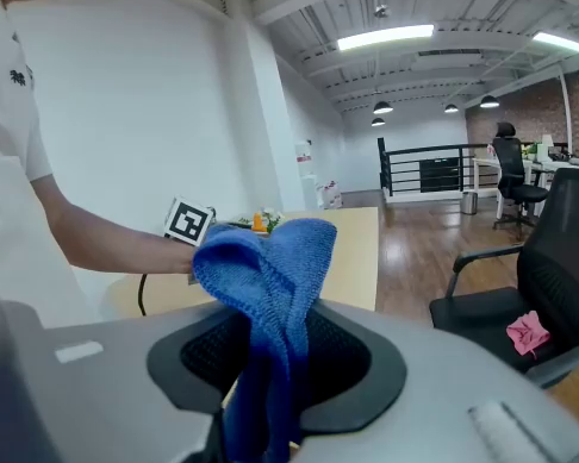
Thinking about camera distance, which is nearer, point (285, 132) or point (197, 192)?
point (197, 192)

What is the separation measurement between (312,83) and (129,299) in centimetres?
464.2

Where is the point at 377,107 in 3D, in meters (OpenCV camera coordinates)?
(2.179, -2.932, 3.541)

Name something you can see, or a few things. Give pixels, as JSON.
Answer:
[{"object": "crumpled blue knitted cloth", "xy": [267, 302]}]

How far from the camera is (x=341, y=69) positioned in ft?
9.866

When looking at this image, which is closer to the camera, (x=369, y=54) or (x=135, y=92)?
(x=135, y=92)

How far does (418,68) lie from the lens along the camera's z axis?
97.09 inches

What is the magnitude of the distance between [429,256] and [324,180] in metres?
2.507

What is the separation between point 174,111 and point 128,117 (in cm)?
30.5

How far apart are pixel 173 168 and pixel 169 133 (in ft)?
0.702

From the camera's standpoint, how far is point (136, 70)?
0.560 meters

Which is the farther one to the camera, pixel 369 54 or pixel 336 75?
pixel 336 75

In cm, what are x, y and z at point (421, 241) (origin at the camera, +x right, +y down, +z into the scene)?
(151.0, 14.0, 184.4)

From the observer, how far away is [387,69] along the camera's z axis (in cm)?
304.2

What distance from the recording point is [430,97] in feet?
12.513

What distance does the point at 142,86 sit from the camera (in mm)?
621

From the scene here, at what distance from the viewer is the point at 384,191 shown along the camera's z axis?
3875mm

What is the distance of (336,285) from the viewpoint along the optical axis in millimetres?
460
